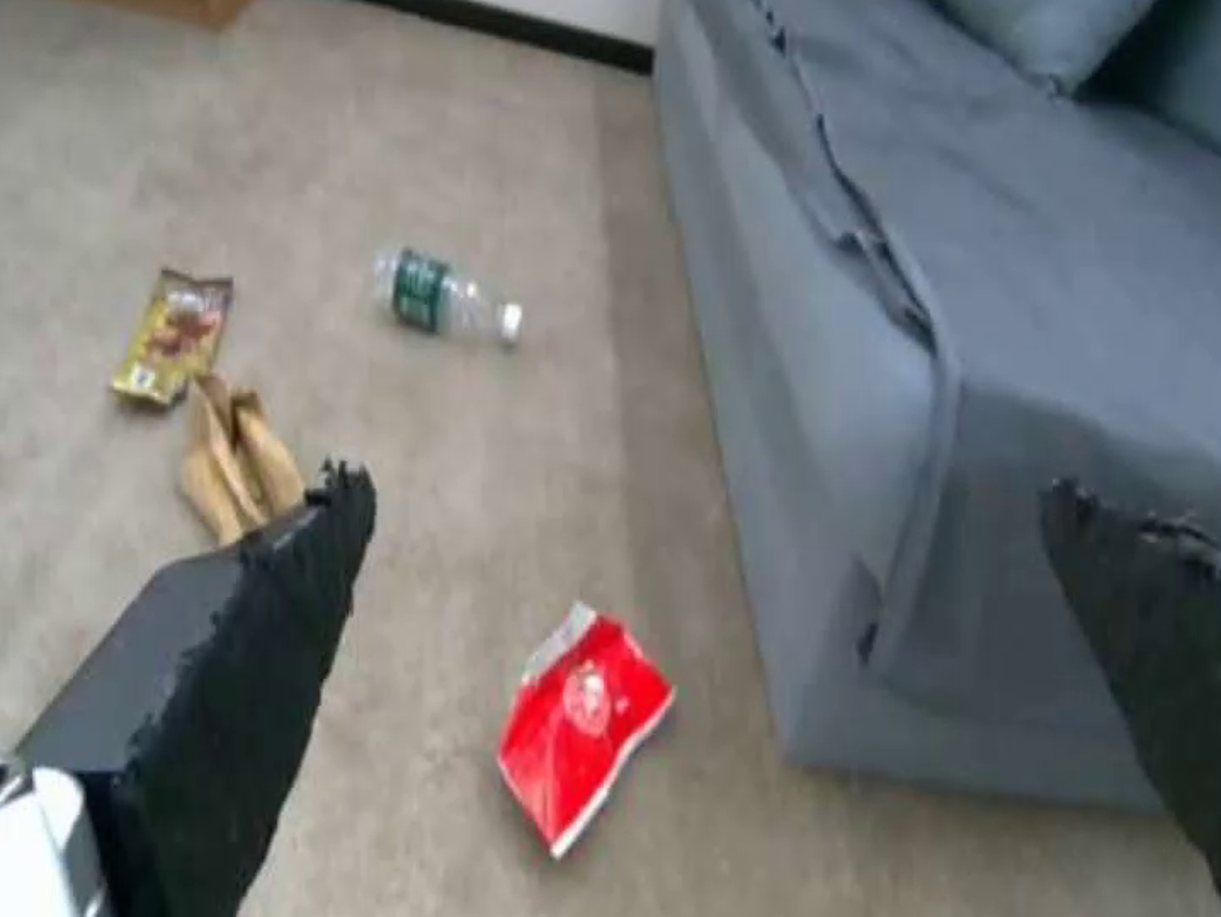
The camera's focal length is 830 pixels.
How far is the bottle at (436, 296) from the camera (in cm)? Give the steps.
True size: about 17.3 cm
Opposite edges: (375, 275), (519, 326)
Size in the image = sqrt((519 - 375)^2 + (326 - 275)^2) = 153 px
Depth = focal length * true size / size in the image = 830 * 17.3 / 153 = 93.8 cm
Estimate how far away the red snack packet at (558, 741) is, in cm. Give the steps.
True size: about 14.0 cm
Opposite edges: (519, 798), (632, 638)
Size in the image = sqrt((632 - 519)^2 + (798 - 638)^2) = 196 px
Depth = focal length * true size / size in the image = 830 * 14.0 / 196 = 59.3 cm
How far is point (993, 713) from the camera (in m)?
0.569
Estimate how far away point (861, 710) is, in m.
0.646
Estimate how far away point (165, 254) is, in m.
0.958
